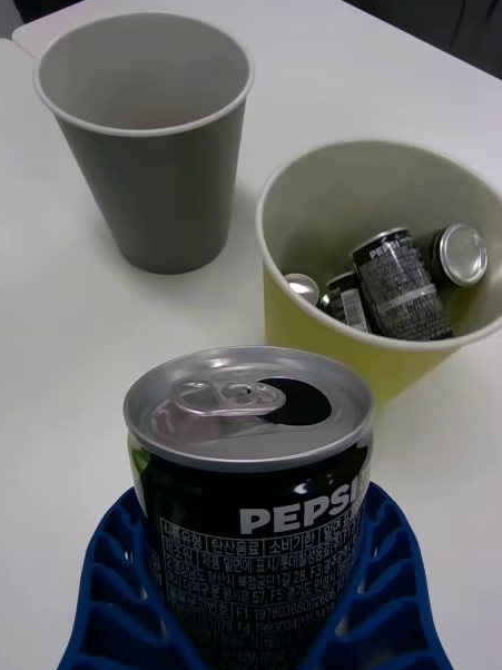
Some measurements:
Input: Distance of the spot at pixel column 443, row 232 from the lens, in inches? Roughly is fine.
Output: The spot at pixel column 443, row 232 sits about 14 in away.
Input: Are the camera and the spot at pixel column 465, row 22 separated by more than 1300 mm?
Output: Yes
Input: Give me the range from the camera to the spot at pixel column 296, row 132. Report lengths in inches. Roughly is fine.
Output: Close to 29 in.
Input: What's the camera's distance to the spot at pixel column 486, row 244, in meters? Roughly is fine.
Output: Roughly 0.36 m from the viewpoint.
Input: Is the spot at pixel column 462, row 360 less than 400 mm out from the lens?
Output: No
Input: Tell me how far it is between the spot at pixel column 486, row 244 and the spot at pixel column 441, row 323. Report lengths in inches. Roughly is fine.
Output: 4 in
